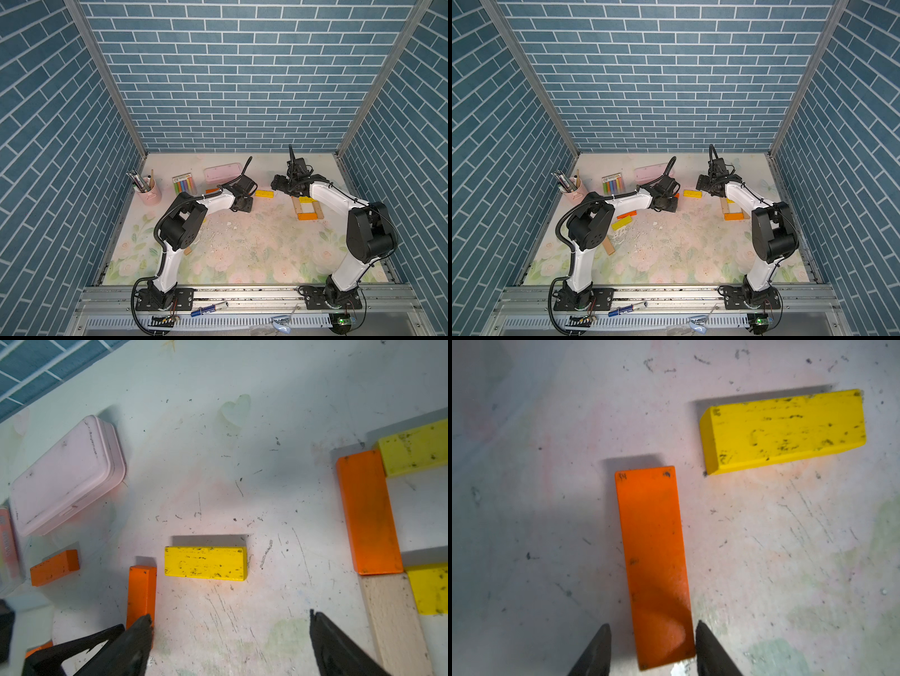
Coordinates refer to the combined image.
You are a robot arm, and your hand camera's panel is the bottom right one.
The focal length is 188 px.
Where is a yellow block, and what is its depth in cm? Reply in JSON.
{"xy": [782, 431], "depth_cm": 9.4}
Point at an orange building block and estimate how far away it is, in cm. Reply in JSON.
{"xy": [651, 557], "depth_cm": 8.4}
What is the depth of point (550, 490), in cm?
9.2
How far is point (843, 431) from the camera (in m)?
0.100
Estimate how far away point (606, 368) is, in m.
0.094
